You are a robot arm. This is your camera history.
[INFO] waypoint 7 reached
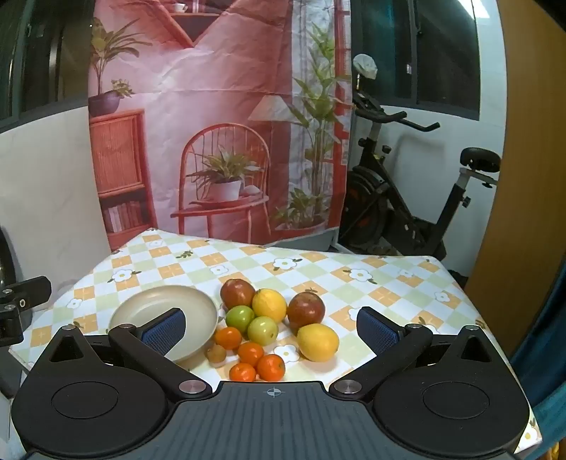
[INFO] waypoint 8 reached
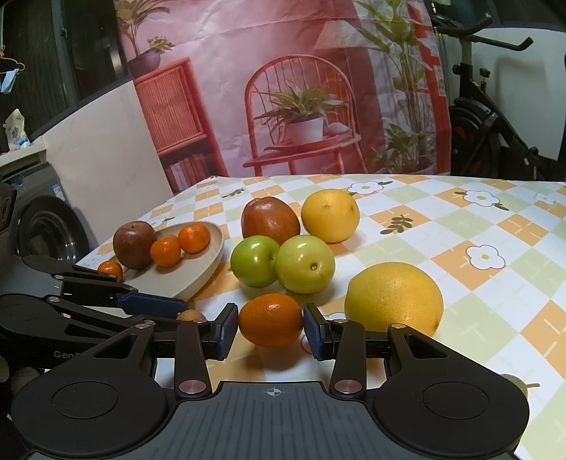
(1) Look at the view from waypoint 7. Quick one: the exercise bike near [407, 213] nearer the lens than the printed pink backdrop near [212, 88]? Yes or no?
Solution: No
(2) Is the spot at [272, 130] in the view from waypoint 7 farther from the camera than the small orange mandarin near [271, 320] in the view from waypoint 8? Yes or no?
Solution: Yes
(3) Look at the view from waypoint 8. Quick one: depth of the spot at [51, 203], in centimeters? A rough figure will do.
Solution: Around 89 cm
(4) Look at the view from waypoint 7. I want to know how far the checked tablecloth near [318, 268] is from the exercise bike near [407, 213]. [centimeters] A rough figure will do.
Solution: Around 78 cm
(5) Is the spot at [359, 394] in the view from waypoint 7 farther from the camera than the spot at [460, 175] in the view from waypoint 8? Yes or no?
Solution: No
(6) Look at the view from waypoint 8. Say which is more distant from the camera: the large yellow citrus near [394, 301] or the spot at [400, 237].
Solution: The spot at [400, 237]
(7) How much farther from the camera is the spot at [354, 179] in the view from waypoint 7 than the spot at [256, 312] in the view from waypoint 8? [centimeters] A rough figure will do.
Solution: 133 cm
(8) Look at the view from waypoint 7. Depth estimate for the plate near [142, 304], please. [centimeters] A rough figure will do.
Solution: Around 45 cm
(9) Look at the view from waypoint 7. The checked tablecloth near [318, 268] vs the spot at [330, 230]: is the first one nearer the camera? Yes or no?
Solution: Yes
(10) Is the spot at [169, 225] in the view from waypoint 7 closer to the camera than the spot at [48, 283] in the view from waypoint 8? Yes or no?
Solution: No
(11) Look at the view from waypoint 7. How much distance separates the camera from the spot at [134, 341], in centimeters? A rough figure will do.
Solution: Around 8 cm
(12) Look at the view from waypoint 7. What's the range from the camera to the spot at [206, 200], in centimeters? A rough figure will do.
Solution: Around 108 cm
